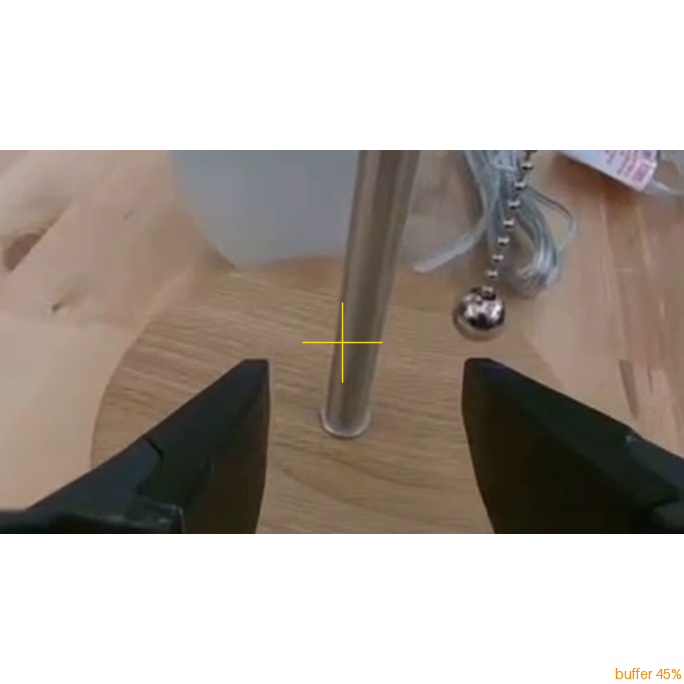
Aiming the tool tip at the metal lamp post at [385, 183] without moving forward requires 1 centimeter to the right and 3 centimeters up.
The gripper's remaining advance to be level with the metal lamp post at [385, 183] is 3 centimeters.
